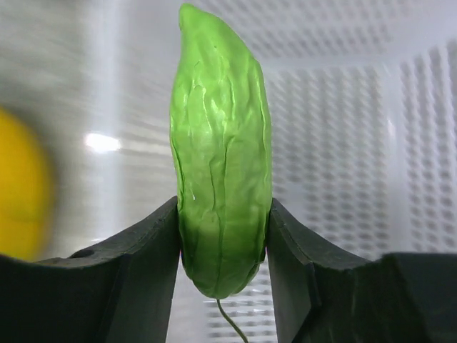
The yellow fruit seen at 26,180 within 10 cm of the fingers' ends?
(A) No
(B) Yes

(A)

